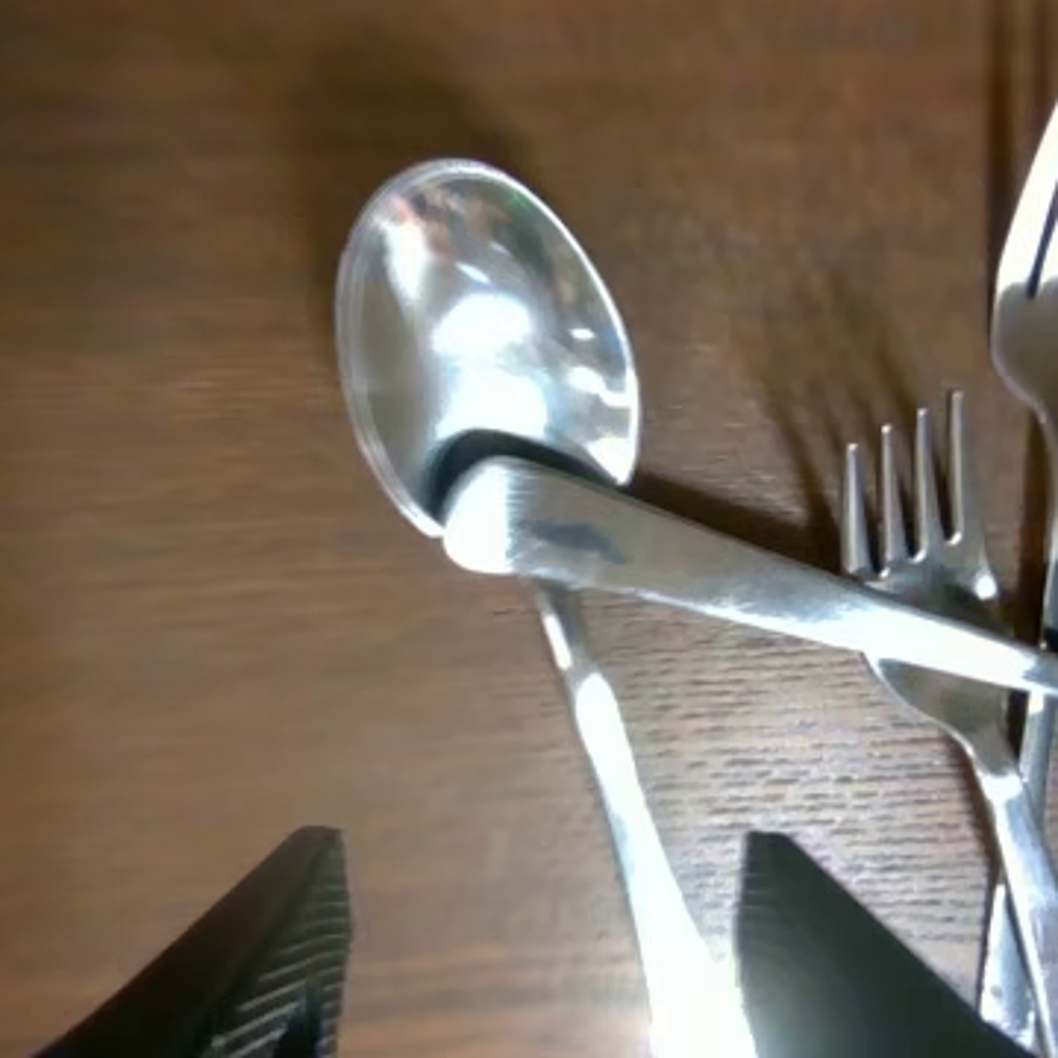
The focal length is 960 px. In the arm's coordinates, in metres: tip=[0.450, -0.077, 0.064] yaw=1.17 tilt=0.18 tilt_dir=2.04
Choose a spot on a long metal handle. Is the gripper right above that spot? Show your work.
Long metal handle: at (545, 527)
Spot straight below the gripper: (486, 611)
Offset right in the picture ≈ 0.009 m
Offset up in the picture ≈ 0.017 m
Picture right, in the arm's axes = (cos(yaw), sin(yaw)) = (cos(1.17), sin(1.17)) = (0.390, 0.921)
Picture up, in the arm's axes = (-sin(yaw), cos(yaw)) = (-0.921, 0.390)
Move = offset right * picture right + offset up * picture up = 0.009 * (0.390, 0.921) + 0.017 * (-0.921, 0.390) = (-0.012, 0.015) m
New position = tip + move = (0.450, -0.077) + (-0.012, 0.015) = (0.438, -0.062) m
Length of the move = sqrt((-0.012)^2 + 0.015^2) = 0.019 m
Lined up (within 0.02 m)? 0.019 < 0.02, so yes
